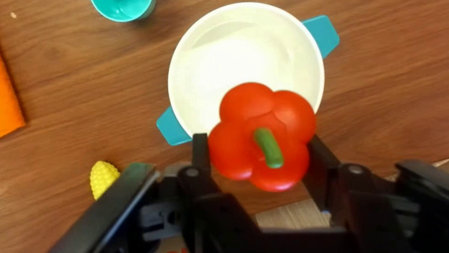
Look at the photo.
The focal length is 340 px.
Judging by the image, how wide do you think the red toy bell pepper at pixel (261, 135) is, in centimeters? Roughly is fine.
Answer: Something like 4 centimeters.
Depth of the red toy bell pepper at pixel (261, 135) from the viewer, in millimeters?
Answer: Looks like 137 millimeters.
